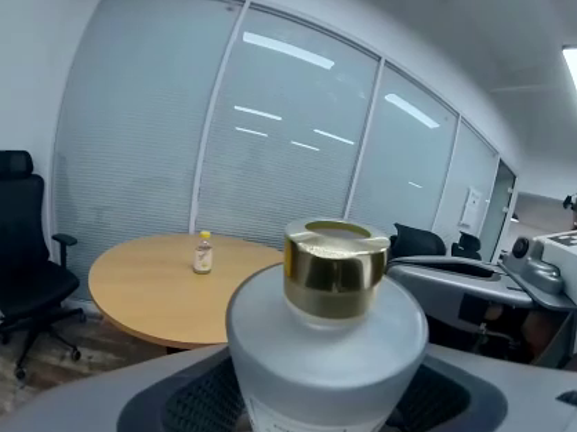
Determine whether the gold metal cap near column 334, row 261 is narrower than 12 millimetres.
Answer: no
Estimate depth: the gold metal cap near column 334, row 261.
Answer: about 1.8 inches
